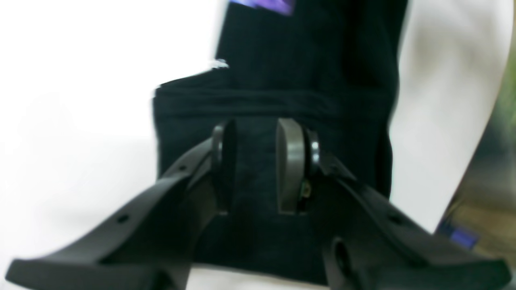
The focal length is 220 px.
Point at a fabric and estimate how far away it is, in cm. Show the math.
Position in the image: (311, 73)
Opposite edges: (260, 272), (283, 15)
Span in the image = √((283 − 260)² + (272 − 15)²) = 258 px
Real span ≈ 24.3 cm
Distance = focal length × real span / span in the image = 220 × 24.3 / 258 = 20.7 cm
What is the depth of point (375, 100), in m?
0.205
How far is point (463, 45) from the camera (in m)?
0.206
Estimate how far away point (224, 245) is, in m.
0.206
